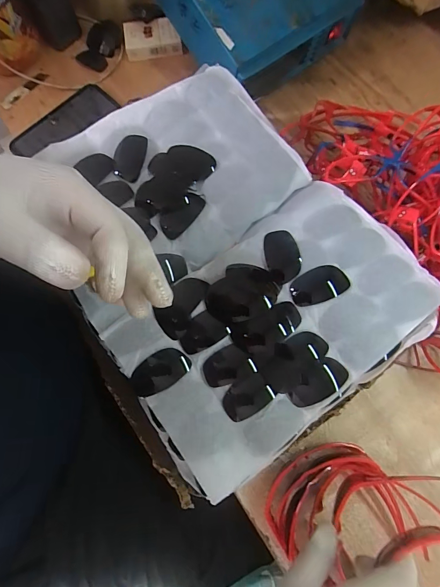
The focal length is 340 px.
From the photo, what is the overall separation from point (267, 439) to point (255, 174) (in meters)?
0.266

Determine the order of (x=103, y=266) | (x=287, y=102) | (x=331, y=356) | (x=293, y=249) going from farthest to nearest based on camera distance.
(x=287, y=102), (x=293, y=249), (x=331, y=356), (x=103, y=266)

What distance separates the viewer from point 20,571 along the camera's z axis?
32.0 centimetres

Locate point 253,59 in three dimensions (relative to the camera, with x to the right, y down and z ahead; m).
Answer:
(0.044, -0.307, 0.458)

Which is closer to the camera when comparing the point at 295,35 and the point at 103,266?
the point at 103,266

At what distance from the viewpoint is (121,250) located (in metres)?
0.196

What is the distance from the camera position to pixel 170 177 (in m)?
0.377

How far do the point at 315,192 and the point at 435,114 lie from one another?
0.164 m

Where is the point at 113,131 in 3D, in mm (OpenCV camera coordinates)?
(-118, -180, 389)

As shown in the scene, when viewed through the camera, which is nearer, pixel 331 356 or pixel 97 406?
pixel 331 356

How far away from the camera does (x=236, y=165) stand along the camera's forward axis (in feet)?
1.217

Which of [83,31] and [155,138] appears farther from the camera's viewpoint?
[83,31]

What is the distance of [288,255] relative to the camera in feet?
1.163

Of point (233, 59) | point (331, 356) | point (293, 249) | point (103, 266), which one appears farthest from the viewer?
point (233, 59)

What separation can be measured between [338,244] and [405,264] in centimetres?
6.7

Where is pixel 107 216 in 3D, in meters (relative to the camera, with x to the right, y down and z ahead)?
(-0.065, -0.044, 0.198)

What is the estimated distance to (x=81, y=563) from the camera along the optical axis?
1.139 feet

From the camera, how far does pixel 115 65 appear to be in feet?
1.896

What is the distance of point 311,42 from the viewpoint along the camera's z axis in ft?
1.657

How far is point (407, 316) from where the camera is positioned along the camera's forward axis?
31.2cm

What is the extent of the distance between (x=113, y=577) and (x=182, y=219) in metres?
0.389

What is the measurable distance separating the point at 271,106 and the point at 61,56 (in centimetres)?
36.2

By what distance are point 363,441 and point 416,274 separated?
8.04 inches
